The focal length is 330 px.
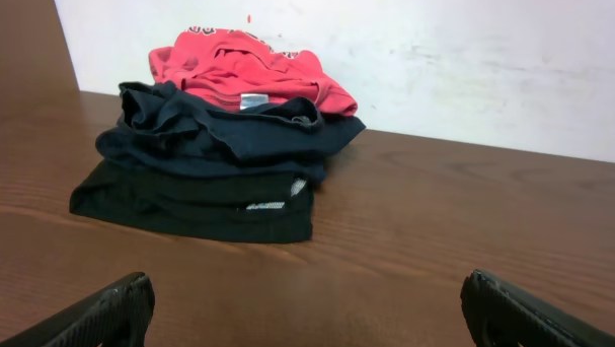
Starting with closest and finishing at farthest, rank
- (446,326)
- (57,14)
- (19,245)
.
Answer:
(446,326), (19,245), (57,14)

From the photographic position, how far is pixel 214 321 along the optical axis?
0.27m

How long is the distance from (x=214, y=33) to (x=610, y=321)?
0.55 m

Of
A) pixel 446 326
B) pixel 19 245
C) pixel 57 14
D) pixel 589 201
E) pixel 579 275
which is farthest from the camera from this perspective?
pixel 57 14

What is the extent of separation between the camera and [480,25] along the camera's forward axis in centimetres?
50.2

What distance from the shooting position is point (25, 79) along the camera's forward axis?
0.55 m

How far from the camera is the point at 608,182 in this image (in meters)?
0.52

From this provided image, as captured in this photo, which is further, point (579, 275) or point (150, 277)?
point (579, 275)

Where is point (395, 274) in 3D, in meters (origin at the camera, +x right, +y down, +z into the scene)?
(0.087, 0.099, 0.324)

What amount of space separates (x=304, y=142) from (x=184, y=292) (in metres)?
0.19

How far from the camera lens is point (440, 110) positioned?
0.58m

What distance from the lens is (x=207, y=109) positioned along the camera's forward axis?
34.0cm

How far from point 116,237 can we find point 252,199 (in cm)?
14.2

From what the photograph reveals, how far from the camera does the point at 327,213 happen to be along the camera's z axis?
39.6 centimetres

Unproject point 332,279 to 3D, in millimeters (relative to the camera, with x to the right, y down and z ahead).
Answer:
(24, 100, 312)

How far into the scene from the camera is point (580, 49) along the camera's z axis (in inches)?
19.64

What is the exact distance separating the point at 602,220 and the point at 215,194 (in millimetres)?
500

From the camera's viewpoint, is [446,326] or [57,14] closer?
[446,326]

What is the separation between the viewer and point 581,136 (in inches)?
22.30

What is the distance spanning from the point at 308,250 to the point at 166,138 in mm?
186

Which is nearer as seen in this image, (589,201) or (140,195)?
(140,195)

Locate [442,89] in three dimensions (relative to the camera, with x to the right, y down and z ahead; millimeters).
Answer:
(230, -143, 559)

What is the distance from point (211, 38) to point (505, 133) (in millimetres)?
517
